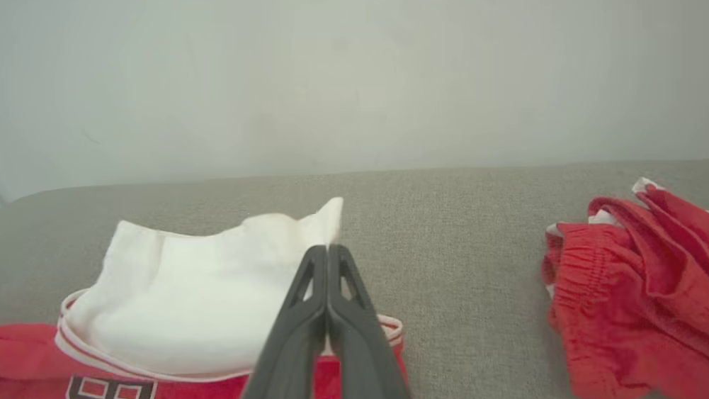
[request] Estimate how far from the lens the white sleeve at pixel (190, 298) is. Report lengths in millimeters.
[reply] About 133 millimeters.
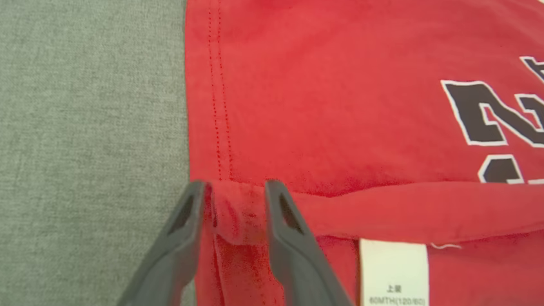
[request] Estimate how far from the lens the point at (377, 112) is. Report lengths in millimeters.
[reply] About 159 millimeters.
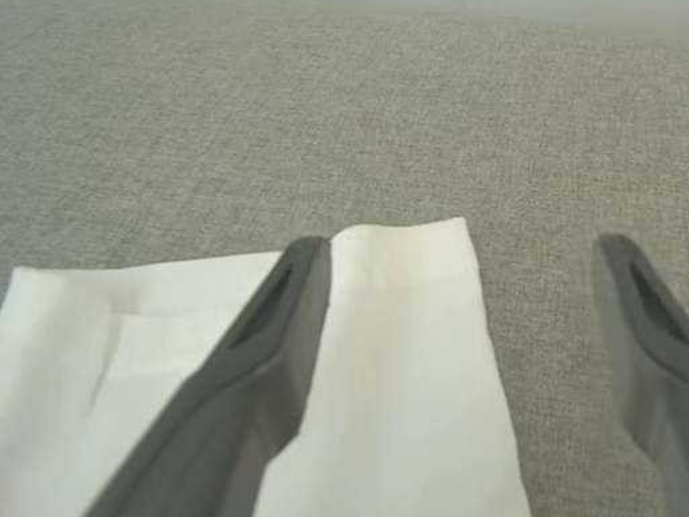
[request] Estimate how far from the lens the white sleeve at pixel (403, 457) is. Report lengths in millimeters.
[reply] About 155 millimeters.
